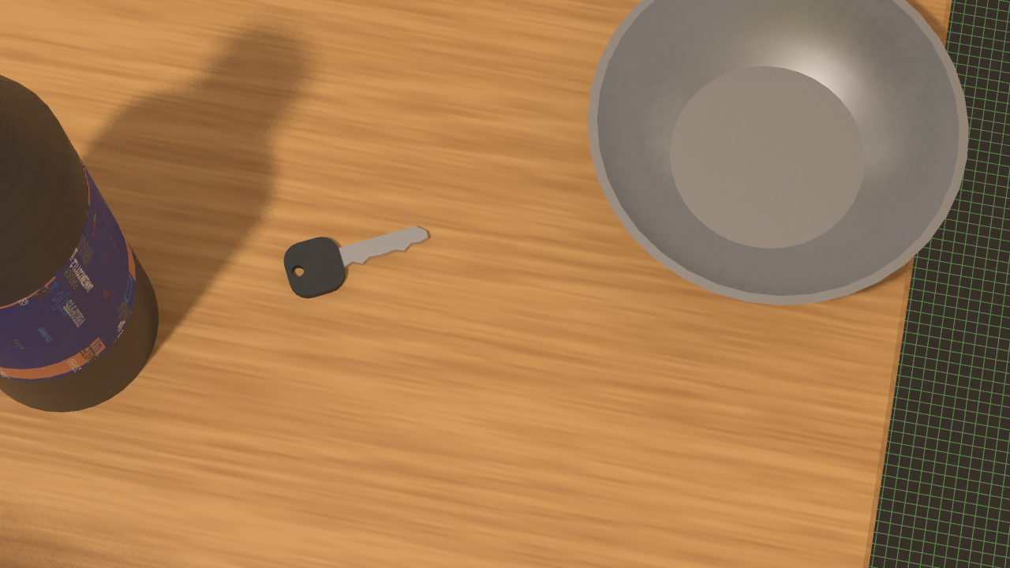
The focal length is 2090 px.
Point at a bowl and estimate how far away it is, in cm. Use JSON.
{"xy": [778, 141], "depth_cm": 68.8}
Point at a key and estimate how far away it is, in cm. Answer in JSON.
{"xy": [334, 259], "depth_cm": 67.8}
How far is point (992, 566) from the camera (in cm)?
150.2
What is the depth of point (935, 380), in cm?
154.3
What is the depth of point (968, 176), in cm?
159.0
